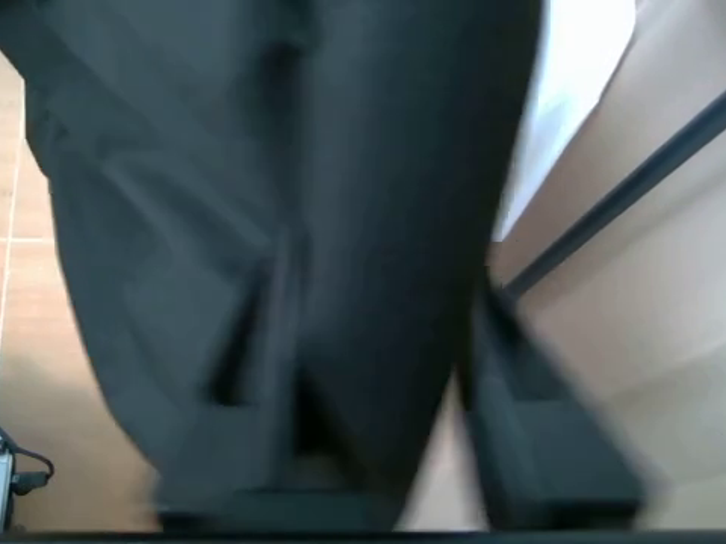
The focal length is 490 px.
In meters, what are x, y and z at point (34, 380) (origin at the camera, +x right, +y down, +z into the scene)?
(-0.706, 0.232, 0.989)

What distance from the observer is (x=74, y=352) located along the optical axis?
1.040 metres

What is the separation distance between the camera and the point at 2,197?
1.178m

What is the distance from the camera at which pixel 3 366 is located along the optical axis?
975 millimetres

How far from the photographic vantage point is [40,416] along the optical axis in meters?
0.960

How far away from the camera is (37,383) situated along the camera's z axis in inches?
38.90

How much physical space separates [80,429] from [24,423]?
0.107m

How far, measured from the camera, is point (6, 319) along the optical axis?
102.4 cm

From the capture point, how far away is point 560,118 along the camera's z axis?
2.067ft

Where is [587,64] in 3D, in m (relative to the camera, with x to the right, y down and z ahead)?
(0.265, -0.247, 0.594)

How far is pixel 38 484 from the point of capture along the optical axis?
2.434ft

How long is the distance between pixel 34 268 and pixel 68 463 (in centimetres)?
47.5

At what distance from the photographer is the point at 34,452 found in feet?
3.014

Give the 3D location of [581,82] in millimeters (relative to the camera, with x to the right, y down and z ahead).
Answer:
(262, -229, 604)
